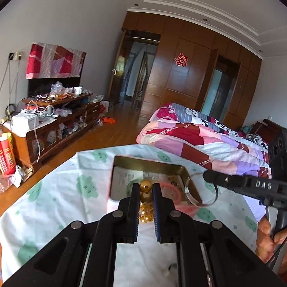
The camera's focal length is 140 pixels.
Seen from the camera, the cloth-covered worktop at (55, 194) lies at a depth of 0.219 meters.
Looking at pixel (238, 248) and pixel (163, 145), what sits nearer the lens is pixel (238, 248).
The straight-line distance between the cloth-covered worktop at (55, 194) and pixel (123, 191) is 0.153 meters.
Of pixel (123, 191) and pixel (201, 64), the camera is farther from pixel (201, 64).
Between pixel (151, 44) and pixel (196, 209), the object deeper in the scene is pixel (151, 44).
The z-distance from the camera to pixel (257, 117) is 2.328 meters.
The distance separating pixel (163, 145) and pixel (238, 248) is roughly 0.669 meters.
